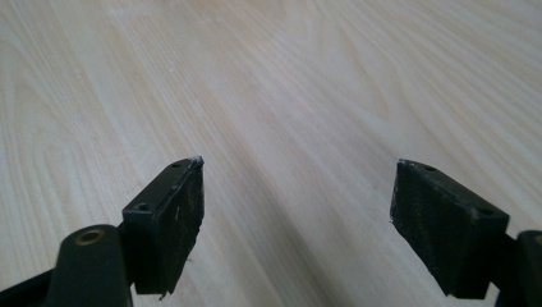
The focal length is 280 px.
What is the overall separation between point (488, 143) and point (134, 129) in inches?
7.77

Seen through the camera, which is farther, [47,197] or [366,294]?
[47,197]

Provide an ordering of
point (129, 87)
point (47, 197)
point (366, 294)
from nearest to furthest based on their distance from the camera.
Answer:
point (366, 294), point (47, 197), point (129, 87)

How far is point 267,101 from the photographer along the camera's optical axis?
0.163m

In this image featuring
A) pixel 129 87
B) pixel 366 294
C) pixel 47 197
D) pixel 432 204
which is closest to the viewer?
pixel 432 204

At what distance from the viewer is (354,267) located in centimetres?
13.0

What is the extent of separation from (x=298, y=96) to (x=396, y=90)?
5.8cm

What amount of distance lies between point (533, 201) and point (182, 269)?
0.168 metres

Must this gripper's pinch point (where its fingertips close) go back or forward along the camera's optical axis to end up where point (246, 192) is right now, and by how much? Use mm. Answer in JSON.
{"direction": "forward", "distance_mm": 32}

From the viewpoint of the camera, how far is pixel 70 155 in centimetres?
15.5

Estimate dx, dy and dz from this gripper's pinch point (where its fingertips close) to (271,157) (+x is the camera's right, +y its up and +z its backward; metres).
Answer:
(-0.008, 0.004, -0.038)

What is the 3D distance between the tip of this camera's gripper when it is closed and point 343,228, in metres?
0.047

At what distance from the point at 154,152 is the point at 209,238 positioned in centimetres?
5.7

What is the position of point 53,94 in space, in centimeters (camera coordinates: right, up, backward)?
(-13.4, 3.7, -17.0)

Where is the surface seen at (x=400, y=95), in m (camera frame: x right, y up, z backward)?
(0.076, 0.034, -0.162)

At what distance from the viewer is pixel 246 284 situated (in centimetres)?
12.9

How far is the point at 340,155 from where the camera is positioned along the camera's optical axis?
0.492 feet

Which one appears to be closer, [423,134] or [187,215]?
[187,215]

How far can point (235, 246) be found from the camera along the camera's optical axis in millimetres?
135

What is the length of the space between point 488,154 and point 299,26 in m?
0.134

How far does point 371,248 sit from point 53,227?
160mm

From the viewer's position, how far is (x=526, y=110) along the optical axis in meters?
0.157

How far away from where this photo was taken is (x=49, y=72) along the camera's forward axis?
17.6cm

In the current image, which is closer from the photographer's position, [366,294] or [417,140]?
[366,294]

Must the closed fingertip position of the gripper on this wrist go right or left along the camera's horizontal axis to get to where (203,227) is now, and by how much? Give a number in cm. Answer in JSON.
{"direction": "left", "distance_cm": 4.2}

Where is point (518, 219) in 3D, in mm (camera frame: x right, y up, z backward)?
(122, -33, -136)

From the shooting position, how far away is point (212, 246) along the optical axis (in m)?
0.135
